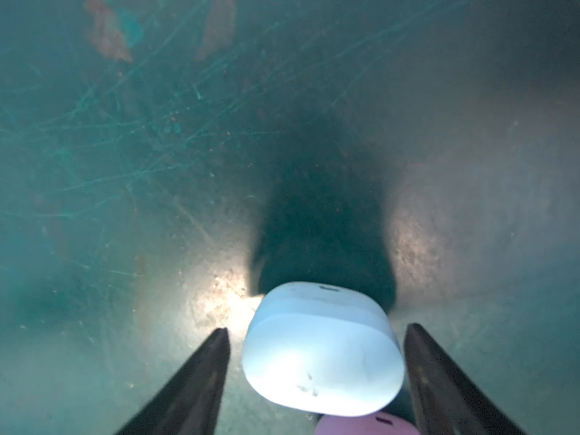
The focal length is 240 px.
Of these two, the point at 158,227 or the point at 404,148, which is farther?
the point at 158,227

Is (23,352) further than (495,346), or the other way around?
(23,352)

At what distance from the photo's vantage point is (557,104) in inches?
3.01

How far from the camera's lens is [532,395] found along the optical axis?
0.368 feet

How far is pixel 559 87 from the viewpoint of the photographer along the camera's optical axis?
7.5cm

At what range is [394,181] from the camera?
0.299 ft

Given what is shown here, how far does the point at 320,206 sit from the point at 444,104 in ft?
0.18

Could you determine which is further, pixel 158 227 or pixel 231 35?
pixel 158 227

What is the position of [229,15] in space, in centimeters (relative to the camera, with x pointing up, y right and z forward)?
(6.5, -2.1, 8.2)

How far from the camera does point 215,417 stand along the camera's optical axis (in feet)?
0.31

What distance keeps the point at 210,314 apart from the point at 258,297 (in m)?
0.03

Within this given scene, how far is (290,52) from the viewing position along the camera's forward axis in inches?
3.27

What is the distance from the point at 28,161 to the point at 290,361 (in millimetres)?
129

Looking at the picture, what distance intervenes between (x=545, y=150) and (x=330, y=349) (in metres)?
0.10

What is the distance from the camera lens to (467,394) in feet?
0.21

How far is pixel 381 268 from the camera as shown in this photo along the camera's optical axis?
10.2cm

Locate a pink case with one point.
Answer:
[367, 425]

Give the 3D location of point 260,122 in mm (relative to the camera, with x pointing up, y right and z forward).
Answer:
(34, -11, 91)

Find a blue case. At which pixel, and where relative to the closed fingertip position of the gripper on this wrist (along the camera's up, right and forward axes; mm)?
(321,357), offset (1, -1, -11)
